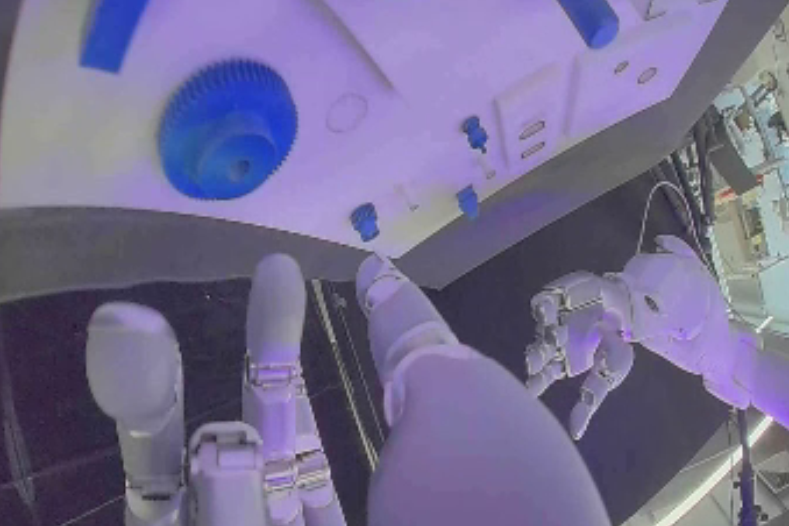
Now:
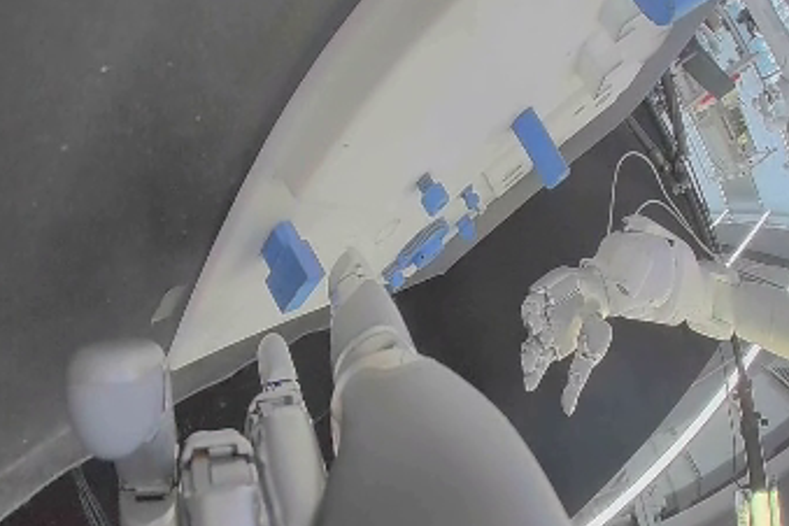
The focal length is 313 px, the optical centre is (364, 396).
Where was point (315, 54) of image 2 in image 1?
out of view
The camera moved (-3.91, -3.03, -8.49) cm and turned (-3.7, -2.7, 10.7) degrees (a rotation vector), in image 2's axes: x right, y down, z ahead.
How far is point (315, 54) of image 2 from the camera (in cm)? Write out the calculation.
In image 1: out of view, so can't triangulate
Estimated depth ≈ 6.6 cm
